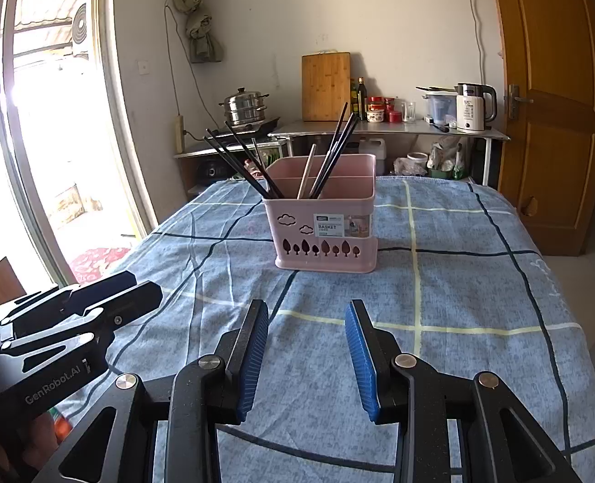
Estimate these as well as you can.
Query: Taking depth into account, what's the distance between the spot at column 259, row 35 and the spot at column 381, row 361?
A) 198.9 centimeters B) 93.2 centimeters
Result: A
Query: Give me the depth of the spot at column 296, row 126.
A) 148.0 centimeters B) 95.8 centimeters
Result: A
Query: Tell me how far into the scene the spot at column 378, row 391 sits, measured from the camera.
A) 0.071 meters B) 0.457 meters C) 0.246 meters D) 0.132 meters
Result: A
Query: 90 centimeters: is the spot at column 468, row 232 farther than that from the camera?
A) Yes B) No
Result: B
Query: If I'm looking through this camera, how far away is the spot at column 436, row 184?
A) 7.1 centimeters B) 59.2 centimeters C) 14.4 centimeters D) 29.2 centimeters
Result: B
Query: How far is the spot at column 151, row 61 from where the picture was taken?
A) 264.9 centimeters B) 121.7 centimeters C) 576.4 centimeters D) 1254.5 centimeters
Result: B
